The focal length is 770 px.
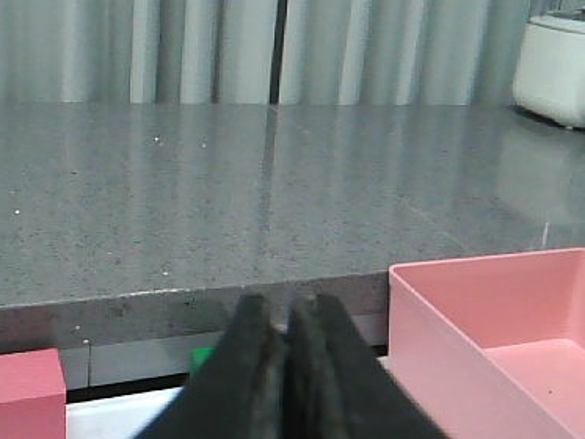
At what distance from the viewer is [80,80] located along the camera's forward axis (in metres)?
1.160

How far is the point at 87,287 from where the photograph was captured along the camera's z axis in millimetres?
618

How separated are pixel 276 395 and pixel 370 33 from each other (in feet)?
4.231

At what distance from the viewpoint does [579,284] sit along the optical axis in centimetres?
78.8

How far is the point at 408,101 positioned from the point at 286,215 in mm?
656

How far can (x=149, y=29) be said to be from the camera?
46.06 inches

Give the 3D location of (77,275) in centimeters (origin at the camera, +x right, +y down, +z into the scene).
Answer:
(-17.7, 4.5, 63.9)

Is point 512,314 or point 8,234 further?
point 512,314

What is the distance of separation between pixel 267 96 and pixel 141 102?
21.4 centimetres

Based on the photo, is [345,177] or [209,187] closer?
[209,187]

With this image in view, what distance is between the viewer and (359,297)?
0.701m

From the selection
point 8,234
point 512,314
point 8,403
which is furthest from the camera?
point 512,314

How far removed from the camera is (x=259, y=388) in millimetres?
92

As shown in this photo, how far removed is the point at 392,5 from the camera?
1.329 metres

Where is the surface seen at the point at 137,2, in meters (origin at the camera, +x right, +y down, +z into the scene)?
(-0.235, -0.328, 1.150)

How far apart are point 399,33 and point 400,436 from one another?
1.335 m

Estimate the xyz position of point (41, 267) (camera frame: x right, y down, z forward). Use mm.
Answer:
(-208, 39, 645)

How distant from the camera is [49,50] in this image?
45.24 inches

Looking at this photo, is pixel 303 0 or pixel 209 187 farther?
pixel 303 0

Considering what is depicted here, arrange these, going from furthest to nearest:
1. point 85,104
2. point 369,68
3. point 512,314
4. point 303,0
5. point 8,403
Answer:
point 369,68, point 303,0, point 85,104, point 512,314, point 8,403

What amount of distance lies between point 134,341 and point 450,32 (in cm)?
97.9

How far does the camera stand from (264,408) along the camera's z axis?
90 millimetres

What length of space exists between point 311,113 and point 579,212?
1.576 ft
